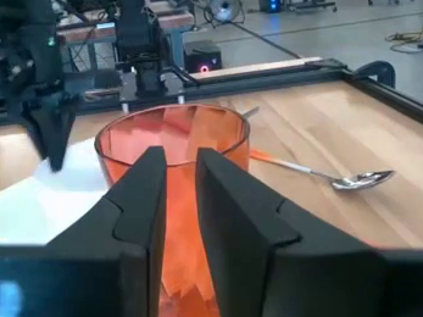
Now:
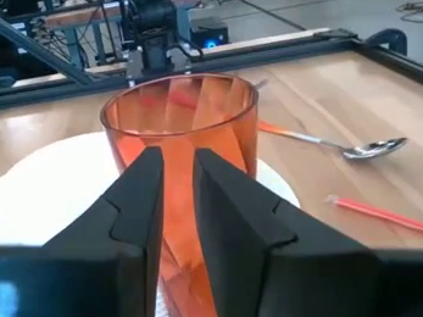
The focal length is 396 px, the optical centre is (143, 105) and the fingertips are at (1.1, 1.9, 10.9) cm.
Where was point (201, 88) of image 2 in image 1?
[194, 118]
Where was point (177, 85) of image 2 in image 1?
[171, 115]
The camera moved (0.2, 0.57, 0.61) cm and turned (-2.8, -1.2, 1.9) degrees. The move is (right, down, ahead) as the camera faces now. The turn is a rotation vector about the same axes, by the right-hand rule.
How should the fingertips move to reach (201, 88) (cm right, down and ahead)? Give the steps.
Match in image 1: (194, 118)
Lens distortion: small
Without the rotation = (194, 118) rotated by (2.8, 1.2, -1.9) degrees = (203, 97)
Parallax in y = 97 − 88 = 9 px, too small to triangulate
Estimated depth ≈ 18.6 cm
Right of the camera = (x − centre x) × depth ÷ focal length = (201 − 143) × 18.6 ÷ 396 = 2.7 cm
Down from the camera = (y − centre y) × depth ÷ focal length = (88 − 105) × 18.6 ÷ 396 = -0.8 cm
From the fingertips = (right, down, depth) − fingertips = (2.7, -0.8, 18.6) − (1.1, 1.9, 10.9) = (1.6, -2.7, 7.7) cm
Is that point where the fingertips would close? no
